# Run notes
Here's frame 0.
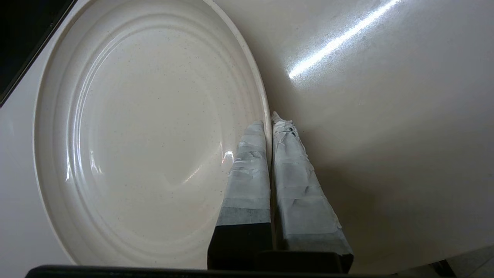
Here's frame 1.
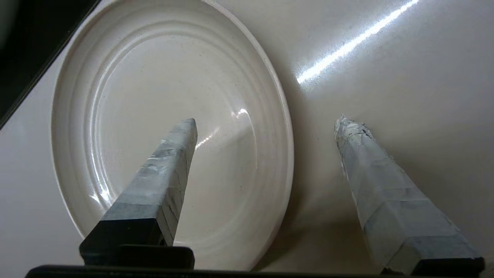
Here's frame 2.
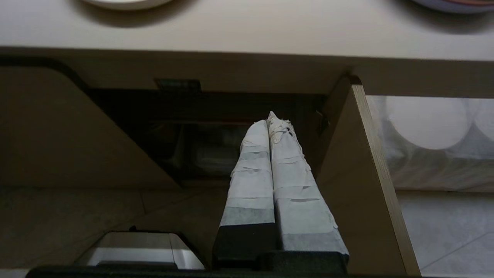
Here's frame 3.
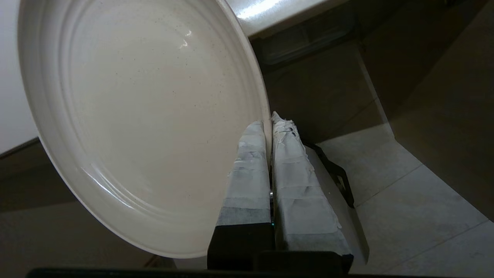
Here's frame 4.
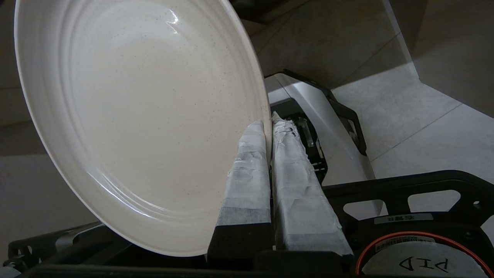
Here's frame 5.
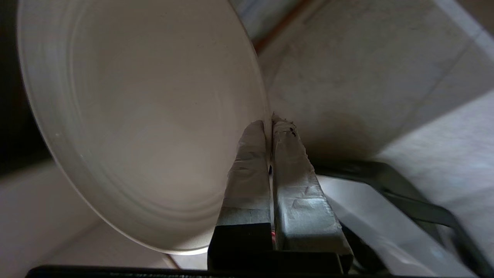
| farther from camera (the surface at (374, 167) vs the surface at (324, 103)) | surface at (324, 103) |
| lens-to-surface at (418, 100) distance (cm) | 60 |
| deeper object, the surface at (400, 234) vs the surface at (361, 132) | surface at (361, 132) |
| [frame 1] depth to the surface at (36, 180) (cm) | 25 |
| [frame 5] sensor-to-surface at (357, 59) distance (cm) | 61 |
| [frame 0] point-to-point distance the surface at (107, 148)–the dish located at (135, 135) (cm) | 3 |
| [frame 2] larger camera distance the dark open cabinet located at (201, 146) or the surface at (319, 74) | dark open cabinet located at (201, 146) |
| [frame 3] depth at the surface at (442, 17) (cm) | 33 |
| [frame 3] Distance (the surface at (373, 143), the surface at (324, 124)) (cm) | 21 |
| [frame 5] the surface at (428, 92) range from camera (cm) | 58 |
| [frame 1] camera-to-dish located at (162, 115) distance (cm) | 18 |
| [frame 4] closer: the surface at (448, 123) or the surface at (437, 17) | surface at (437, 17) |
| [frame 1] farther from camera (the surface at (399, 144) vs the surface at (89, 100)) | surface at (89, 100) |
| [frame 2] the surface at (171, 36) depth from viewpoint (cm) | 31 |
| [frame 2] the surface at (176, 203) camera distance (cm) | 113 |
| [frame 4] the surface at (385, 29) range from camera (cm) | 83 |
